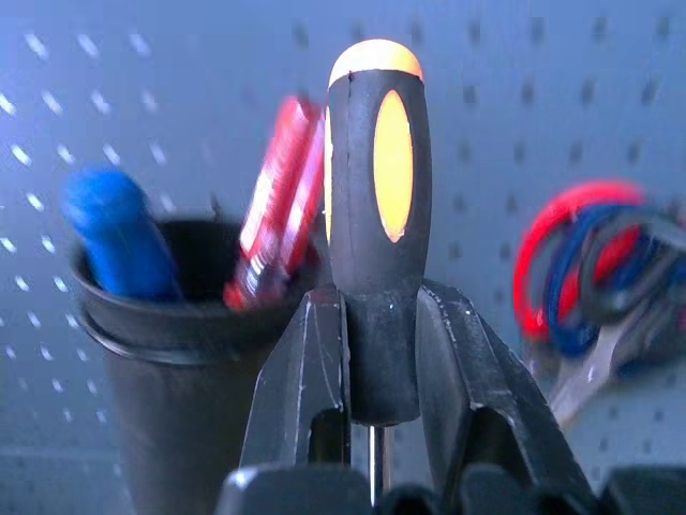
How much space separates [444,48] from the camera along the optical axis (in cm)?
17.1

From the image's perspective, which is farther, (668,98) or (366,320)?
(668,98)

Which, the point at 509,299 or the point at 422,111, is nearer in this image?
the point at 422,111

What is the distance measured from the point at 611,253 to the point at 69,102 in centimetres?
26.0

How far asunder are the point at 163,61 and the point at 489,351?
185 mm

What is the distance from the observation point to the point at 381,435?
0.315 feet

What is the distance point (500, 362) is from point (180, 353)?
0.300ft

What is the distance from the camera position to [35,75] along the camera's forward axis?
0.194m

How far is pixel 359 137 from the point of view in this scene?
0.092 meters

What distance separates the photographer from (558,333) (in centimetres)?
20.2

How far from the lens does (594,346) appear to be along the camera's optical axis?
202mm

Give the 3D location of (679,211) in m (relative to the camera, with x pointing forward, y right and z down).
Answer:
(0.187, 0.151, -0.021)

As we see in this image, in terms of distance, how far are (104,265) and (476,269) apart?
161 mm

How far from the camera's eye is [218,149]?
0.197 m

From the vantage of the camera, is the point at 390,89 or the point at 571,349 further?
the point at 571,349

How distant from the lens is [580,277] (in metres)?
0.189

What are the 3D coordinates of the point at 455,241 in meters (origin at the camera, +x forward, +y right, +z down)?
(0.204, 0.054, -0.008)

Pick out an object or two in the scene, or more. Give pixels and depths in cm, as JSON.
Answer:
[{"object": "black cup", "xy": [170, 354], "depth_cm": 12.4}, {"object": "screwdriver", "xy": [375, 204], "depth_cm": 9.2}]
